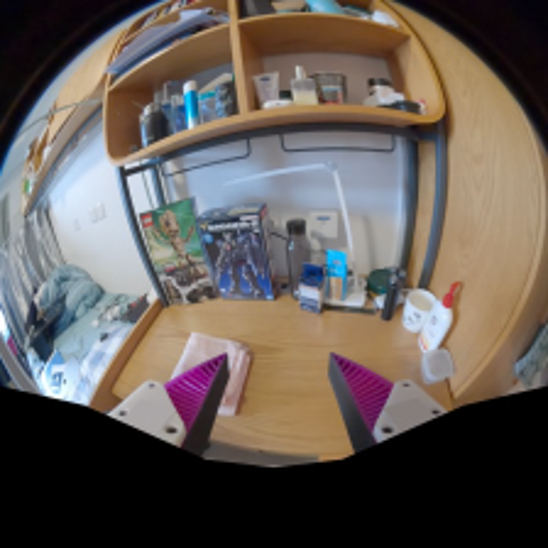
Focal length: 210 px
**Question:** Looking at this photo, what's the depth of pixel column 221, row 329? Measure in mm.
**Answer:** Relative to the camera, pixel column 221, row 329 sits at a depth of 636 millimetres.

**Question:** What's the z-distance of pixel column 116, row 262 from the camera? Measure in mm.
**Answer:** The depth of pixel column 116, row 262 is 1014 millimetres.

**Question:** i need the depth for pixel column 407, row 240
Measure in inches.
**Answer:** Relative to the camera, pixel column 407, row 240 sits at a depth of 25.5 inches.

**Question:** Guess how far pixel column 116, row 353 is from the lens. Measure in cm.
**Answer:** The distance between the lens and pixel column 116, row 353 is 50.9 centimetres.

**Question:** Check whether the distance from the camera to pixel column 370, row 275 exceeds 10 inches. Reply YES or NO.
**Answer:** YES.

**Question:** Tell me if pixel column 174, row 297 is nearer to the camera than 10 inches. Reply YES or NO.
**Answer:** NO.

